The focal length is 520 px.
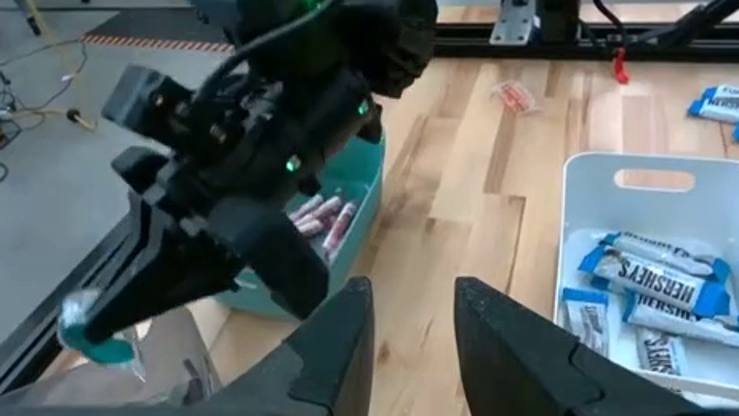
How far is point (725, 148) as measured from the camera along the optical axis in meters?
0.514

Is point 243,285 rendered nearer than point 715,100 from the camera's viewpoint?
Yes

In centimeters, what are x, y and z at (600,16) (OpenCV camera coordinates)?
(33.0, -27.3, 73.7)

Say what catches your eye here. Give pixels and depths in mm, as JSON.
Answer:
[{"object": "blue-and-white packets", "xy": [659, 296], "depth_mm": 374}]

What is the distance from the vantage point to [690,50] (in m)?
0.633

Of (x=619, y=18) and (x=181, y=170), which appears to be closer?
(x=181, y=170)

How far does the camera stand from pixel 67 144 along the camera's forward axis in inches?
99.29

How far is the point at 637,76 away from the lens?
63.3 cm

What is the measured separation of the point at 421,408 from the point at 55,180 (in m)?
2.438

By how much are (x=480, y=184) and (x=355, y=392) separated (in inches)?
18.51

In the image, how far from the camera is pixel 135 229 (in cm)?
28.8

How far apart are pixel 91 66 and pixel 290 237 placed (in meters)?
3.513

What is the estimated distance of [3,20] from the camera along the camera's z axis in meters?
4.021

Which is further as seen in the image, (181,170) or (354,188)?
(354,188)

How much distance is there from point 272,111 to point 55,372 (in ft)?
1.047

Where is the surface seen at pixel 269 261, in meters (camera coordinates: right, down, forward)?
(-0.043, 0.023, 0.223)

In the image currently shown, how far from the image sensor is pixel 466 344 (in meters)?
0.095

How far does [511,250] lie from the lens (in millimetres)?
457
